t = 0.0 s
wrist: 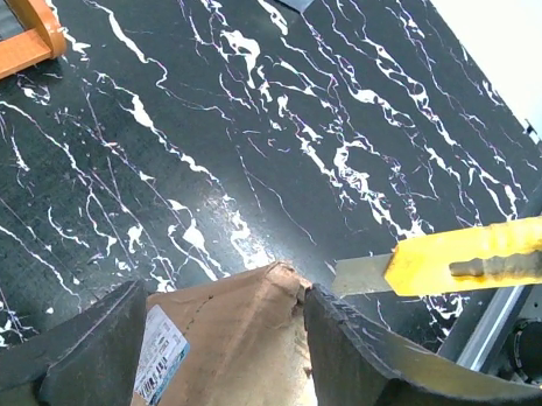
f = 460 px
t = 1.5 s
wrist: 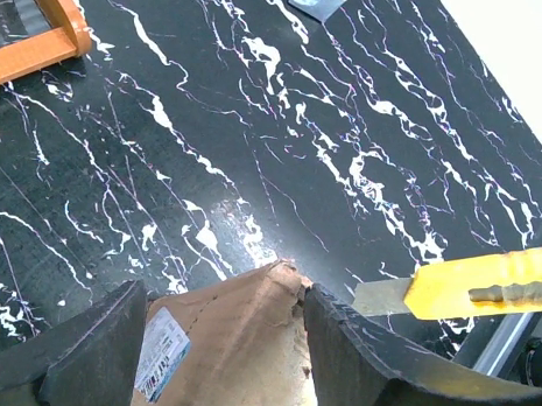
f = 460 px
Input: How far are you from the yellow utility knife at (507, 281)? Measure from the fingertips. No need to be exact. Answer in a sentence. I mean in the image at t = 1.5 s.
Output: The yellow utility knife at (507, 281) is 82 millimetres away.
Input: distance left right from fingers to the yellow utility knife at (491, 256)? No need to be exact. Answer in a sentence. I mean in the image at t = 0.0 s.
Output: It comes to 72 millimetres right.
